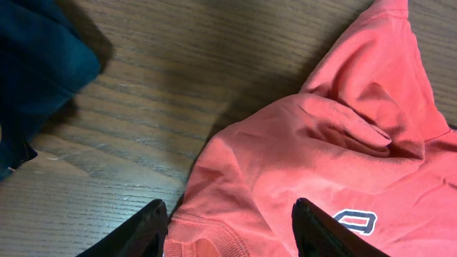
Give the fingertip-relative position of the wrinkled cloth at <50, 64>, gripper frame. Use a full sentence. Reaching the wrinkled cloth at <50, 64> means the fingers travel 9.7cm to the left, 4.9cm up and 5.7cm forward.
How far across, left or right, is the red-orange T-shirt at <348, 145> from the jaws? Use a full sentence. Relative to the jaws, the side-to-side position of the red-orange T-shirt is 8.0cm to the right.
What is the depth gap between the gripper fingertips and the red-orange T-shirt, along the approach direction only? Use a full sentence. Looking down the gripper's axis, the fingertips are behind the red-orange T-shirt by 6.5cm.
